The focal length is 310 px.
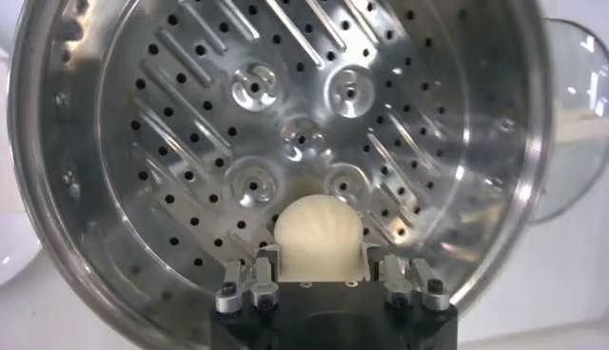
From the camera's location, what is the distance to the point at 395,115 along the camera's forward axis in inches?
10.08

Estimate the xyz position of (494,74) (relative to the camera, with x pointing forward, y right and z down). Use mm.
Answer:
(221, 134, -76)

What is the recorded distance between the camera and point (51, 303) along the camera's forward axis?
1.213 feet

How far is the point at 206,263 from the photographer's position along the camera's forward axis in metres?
0.246

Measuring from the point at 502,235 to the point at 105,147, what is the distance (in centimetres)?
27.9

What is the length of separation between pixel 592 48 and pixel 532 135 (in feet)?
1.278

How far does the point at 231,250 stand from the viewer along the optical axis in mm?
250

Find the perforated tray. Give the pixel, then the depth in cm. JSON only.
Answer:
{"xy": [286, 114], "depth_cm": 23.9}

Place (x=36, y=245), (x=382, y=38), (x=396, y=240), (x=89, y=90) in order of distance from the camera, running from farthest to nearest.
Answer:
1. (x=36, y=245)
2. (x=396, y=240)
3. (x=382, y=38)
4. (x=89, y=90)

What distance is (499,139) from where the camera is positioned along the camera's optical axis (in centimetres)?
23.2

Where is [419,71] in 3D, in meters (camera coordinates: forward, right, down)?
(0.251, 0.090, -0.088)

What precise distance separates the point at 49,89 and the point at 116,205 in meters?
0.088

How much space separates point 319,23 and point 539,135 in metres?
0.166

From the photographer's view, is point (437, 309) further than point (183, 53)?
No

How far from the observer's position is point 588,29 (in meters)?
0.437

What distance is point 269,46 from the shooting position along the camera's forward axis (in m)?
0.225

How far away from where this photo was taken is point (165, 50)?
0.212m

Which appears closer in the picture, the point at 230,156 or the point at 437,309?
the point at 437,309
